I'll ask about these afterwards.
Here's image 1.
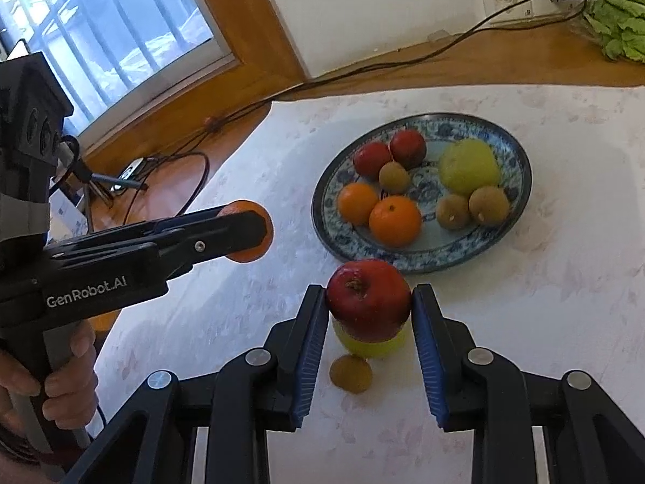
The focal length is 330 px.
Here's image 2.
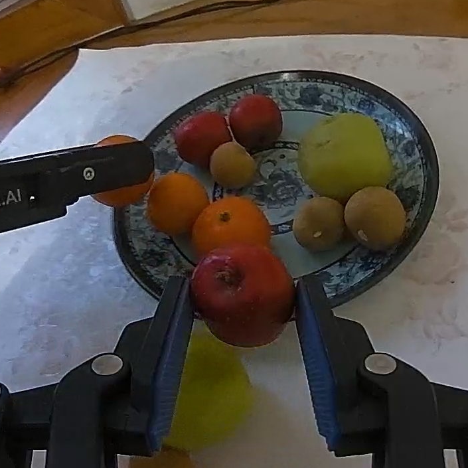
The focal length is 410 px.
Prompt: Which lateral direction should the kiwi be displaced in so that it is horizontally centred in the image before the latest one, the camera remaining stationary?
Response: left

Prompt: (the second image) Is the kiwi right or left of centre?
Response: right

